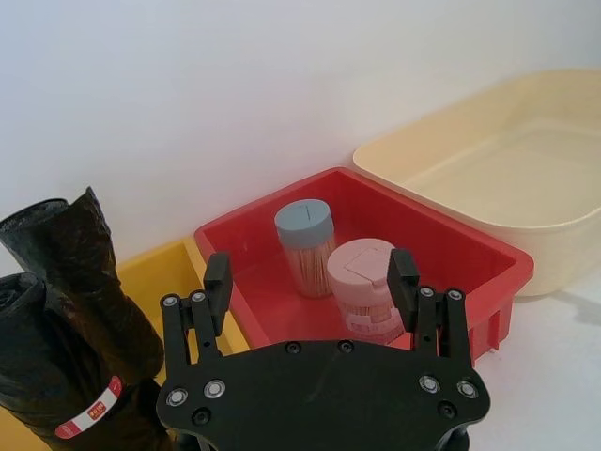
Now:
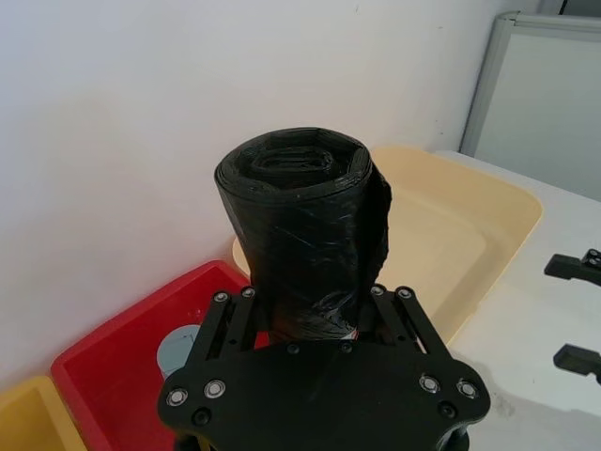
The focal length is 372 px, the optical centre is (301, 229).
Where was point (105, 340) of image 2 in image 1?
[237, 219]
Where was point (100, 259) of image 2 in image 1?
[237, 145]
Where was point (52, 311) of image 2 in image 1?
[198, 186]
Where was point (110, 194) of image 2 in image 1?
[245, 83]
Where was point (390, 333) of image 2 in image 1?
on the gripper
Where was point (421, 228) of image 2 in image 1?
[579, 153]
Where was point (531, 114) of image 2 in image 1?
out of view
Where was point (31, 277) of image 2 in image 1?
[185, 149]
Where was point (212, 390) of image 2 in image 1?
on the gripper
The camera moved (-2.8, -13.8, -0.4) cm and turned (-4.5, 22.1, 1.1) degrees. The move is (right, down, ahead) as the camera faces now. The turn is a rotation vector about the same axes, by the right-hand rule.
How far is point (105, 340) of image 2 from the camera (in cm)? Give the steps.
Match in image 1: (237, 219)
Lens distortion: small
With the camera's turn undone = (237, 219) rotated by (4.5, -22.1, -1.1) degrees = (68, 188)
Disparity in y = 188 − 340 = -152 px
Pixels from centre = 188 − 229 = -41 px
Depth = (focal length × move down − pixels from centre × move ahead) ÷ disparity = (372 × (-13.8) − (-41) × (-0.4)) ÷ (-152) = (-5133.6 − 16.4) ÷ (-152) = -5150 ÷ (-152) = 33.9 cm
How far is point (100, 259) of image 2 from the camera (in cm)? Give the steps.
Match in image 1: (237, 145)
Lens distortion: small
With the camera's turn undone = (237, 145) rotated by (4.5, -22.1, -1.1) degrees = (64, 100)
Disparity in y = 100 − 259 = -159 px
Pixels from centre = 100 − 229 = -129 px
Depth = (focal length × move down − pixels from centre × move ahead) ÷ disparity = (372 × (-13.8) − (-129) × (-0.4)) ÷ (-159) = (-5133.6 − 51.6) ÷ (-159) = -5185.2 ÷ (-159) = 32.6 cm
